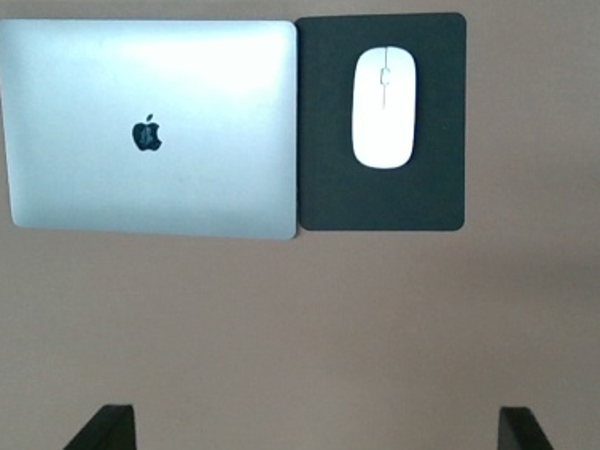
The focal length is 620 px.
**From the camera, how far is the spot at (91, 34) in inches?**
24.2 inches

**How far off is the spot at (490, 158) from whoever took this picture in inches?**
22.8 inches

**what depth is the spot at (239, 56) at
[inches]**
23.2 inches

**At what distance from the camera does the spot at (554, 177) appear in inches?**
22.5 inches

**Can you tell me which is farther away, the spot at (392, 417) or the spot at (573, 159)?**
The spot at (392, 417)

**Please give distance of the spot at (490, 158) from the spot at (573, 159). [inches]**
3.1 inches

